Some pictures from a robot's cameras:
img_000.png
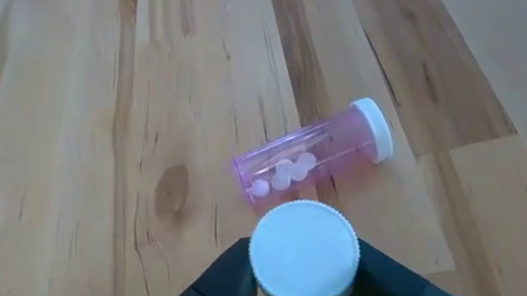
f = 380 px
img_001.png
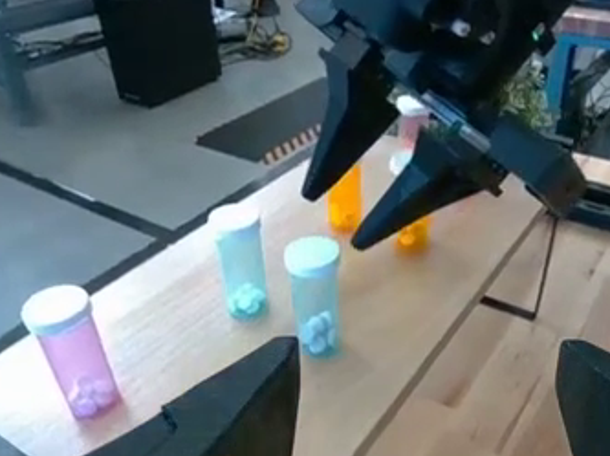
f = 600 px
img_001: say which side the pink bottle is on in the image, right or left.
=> Left
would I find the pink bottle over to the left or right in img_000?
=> Right
